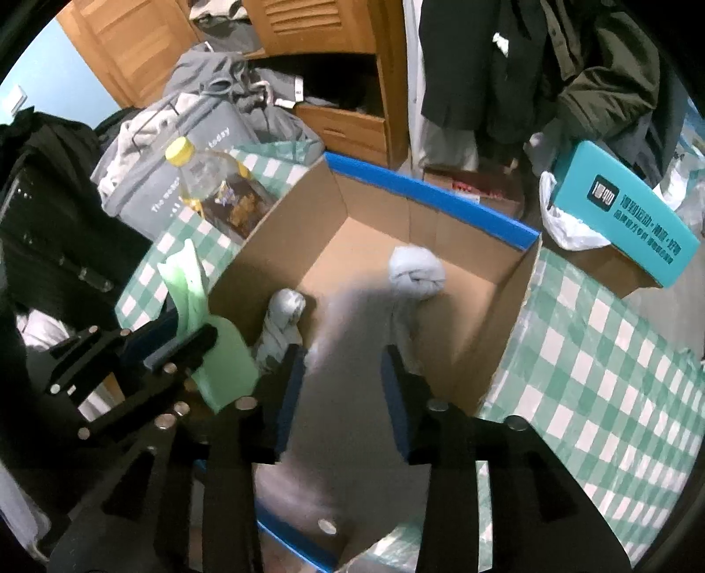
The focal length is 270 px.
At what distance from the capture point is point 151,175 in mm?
395

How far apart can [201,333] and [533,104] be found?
1.866 ft

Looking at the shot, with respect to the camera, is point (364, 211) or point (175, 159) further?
point (364, 211)

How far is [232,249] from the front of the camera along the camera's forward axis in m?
0.397

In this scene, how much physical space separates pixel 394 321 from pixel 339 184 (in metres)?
0.165

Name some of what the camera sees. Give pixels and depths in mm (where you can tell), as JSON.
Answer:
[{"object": "grey glove", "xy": [344, 352], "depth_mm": 289}, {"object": "rolled grey sock", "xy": [417, 273], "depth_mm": 267}, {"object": "green checked tablecloth", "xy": [594, 352]}, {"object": "cardboard box", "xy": [445, 282], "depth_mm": 291}]

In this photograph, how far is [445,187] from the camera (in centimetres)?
66.4

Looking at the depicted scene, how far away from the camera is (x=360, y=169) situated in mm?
250

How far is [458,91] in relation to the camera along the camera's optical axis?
13.78 inches

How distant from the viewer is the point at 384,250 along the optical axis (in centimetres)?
32.6

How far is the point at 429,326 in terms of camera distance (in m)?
0.278

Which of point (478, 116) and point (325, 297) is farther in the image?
point (478, 116)

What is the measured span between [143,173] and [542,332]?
0.665m

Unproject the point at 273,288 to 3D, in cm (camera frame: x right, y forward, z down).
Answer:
(-7.6, 29.9, 0.4)

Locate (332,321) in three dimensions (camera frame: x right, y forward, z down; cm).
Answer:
(-1.0, 30.7, 4.1)

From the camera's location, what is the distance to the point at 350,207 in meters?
0.333

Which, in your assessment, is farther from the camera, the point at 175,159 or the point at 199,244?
the point at 199,244

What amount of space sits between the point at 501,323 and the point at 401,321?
104 mm
